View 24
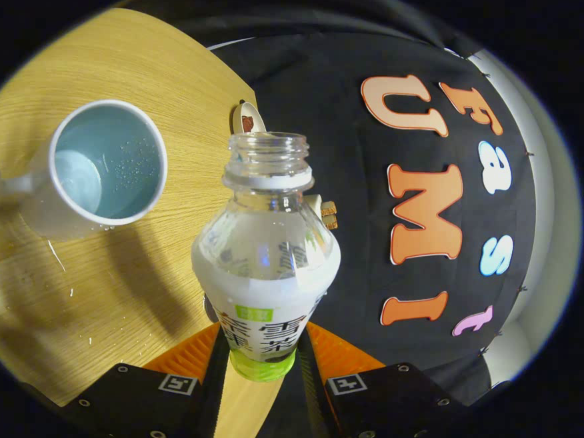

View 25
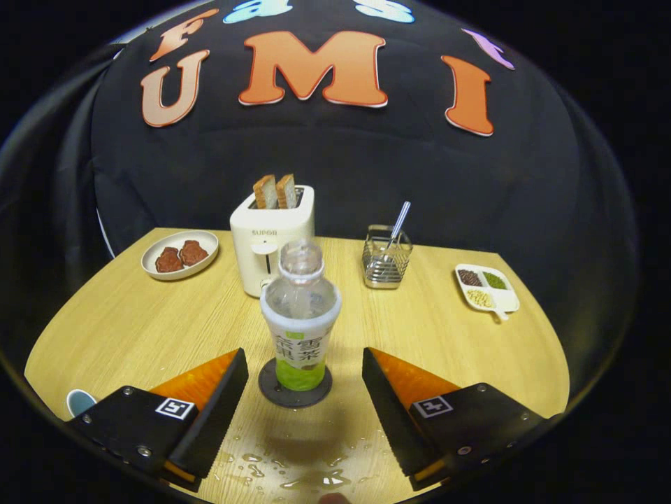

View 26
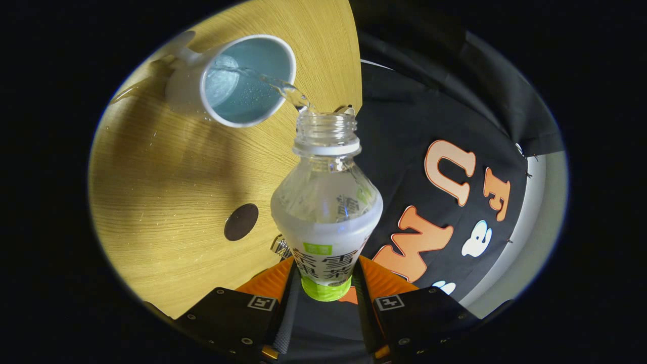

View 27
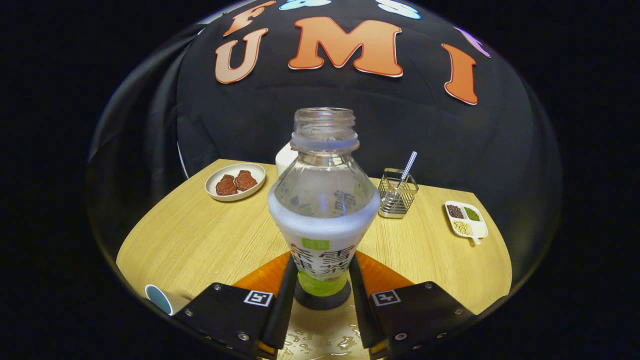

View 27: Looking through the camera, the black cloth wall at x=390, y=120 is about 17.1in away.
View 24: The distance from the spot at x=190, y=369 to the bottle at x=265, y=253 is 3.0in.
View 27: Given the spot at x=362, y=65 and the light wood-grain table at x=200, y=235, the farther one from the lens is the spot at x=362, y=65.
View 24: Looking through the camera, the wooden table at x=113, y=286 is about 5.8in away.
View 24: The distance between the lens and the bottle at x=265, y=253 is 2.8in.
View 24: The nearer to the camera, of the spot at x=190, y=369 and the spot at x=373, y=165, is the spot at x=190, y=369.
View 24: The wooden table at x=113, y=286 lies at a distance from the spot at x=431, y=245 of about 32.9in.
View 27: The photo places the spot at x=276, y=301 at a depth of 2.6in.
